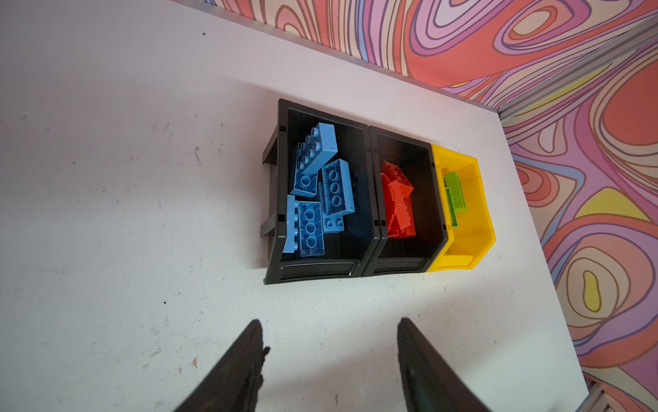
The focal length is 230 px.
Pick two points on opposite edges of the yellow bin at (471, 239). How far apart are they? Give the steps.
Real span ≈ 17.9 cm
Edges: (460, 268), (465, 155)
Span in the image = √((465 − 460)² + (268 − 155)²) = 113 px
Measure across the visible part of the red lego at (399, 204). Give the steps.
Real span ≈ 11.3 cm
Edges: (395, 165), (403, 237)
Span in the image = √((403 − 395)² + (237 − 165)²) = 72 px
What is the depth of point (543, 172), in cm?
65.8
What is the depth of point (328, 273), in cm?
27.2
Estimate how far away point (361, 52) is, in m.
0.47
